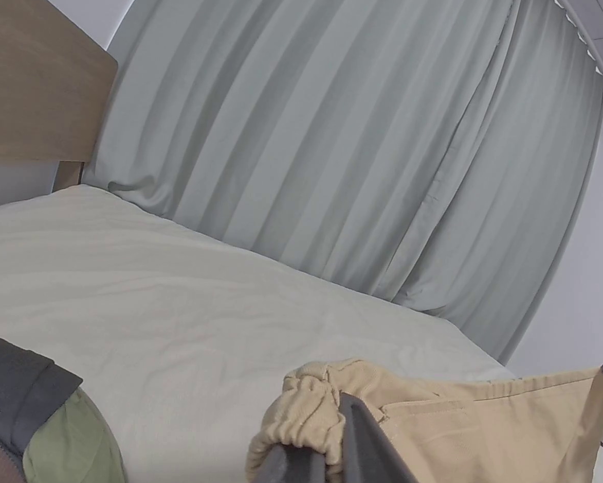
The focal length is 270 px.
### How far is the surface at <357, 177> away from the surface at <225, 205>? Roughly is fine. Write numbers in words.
Fifty-six centimetres

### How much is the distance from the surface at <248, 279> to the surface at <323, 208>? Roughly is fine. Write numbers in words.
Fifty centimetres

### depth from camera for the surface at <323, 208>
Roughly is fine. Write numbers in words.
One hundred thirteen centimetres

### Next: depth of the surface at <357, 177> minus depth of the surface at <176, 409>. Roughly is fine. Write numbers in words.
Eighty-six centimetres

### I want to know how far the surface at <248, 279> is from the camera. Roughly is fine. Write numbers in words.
Seventy-eight centimetres

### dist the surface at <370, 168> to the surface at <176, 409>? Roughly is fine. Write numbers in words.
One hundred seven centimetres

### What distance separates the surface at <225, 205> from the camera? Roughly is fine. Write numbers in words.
One hundred six centimetres

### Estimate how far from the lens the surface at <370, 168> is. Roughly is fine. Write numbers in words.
One hundred ten centimetres

